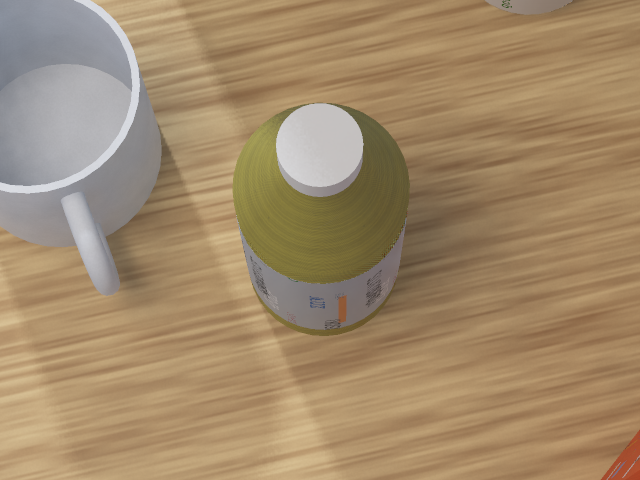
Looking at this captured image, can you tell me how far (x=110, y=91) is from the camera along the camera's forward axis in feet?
2.598

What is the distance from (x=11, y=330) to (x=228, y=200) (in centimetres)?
11.1

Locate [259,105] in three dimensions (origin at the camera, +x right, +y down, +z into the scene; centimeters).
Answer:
(-2.7, -6.1, 79.4)

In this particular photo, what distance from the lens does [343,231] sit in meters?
0.634

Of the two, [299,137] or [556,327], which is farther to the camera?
[556,327]

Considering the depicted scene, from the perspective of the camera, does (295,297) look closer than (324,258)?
No

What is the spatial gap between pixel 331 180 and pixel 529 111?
8.45 inches

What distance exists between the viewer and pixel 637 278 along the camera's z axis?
0.773 metres

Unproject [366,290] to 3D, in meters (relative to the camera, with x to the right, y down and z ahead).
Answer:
(0.019, 0.020, 0.700)

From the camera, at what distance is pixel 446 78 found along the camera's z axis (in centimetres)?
79.6

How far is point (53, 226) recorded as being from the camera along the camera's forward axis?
743mm

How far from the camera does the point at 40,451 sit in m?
0.757

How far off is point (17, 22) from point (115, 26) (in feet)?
0.181

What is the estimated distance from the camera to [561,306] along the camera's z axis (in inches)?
30.33

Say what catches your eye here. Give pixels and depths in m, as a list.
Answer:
- bottle (322, 216): 0.627 m

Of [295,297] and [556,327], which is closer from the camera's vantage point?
[295,297]

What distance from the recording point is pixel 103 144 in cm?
78.6

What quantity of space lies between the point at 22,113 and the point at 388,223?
0.722 ft
